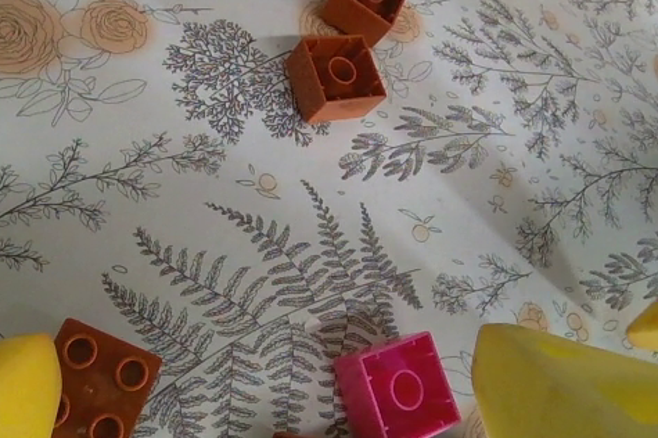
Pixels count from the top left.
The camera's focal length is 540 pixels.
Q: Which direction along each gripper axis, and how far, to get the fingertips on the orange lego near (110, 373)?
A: 44 mm left; 53 mm down; 44 mm forward
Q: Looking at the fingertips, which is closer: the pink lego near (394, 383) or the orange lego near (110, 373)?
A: the orange lego
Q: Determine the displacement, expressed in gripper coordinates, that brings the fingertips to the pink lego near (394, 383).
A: 46 mm right; 78 mm down; 63 mm forward
